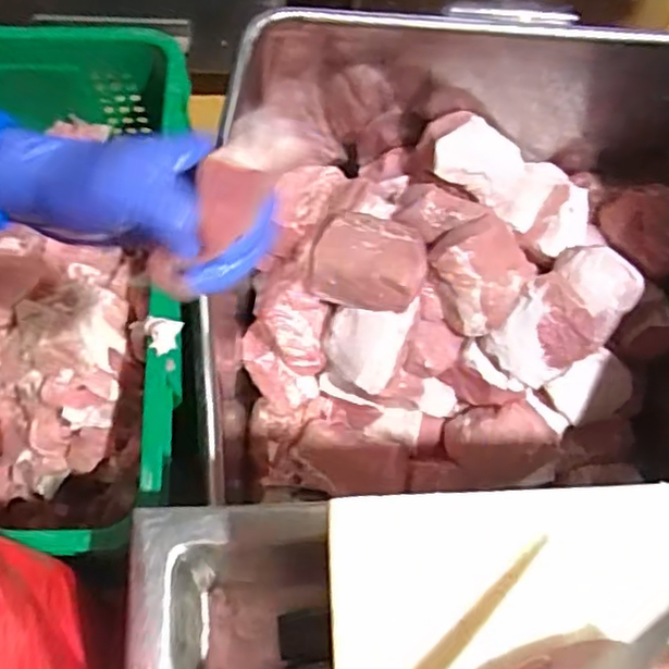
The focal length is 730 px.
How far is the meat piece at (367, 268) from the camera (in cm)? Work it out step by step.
Endpoints: (308, 264), (426, 264)
True size: about 16.2 cm
Apparent size = 426 - 308 = 118 px
Depth = focal length * true size / apparent size = 730 * 16.2 / 118 = 100.2 cm
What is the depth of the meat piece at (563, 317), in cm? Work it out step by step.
Endpoints: (620, 254), (511, 376)
True size: about 23.0 cm
Apparent size = sqrt((620 - 511)^2 + (376 - 254)^2) = 164 px
Depth = focal length * true size / apparent size = 730 * 23.0 / 164 = 102.4 cm
